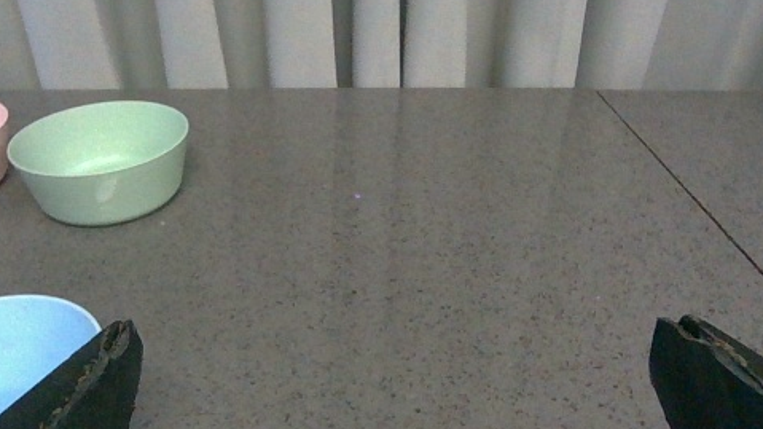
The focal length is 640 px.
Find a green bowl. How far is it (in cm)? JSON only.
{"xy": [115, 176], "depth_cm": 39.4}
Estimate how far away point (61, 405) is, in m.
0.077
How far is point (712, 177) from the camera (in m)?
0.470
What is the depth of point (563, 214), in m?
0.428
